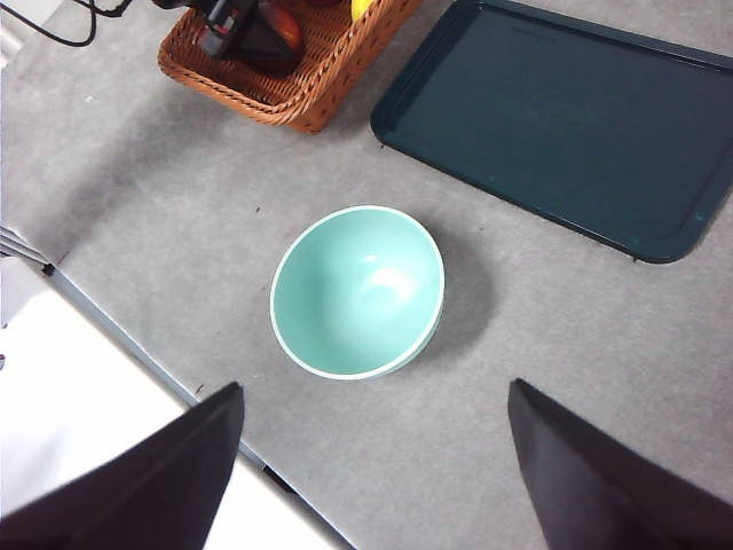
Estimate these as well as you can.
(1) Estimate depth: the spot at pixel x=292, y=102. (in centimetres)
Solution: It's roughly 40.2 cm from the lens.
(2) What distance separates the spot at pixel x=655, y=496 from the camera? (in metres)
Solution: 0.074 m or so.
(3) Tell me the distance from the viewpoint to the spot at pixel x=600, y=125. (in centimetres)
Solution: That's 37.9 cm.
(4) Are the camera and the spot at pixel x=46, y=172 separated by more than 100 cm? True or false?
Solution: False
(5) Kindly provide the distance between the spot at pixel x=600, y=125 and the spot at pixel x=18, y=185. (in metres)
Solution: Estimated: 0.593 m.
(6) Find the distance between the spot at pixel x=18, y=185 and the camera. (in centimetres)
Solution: The depth is 57.4 cm.
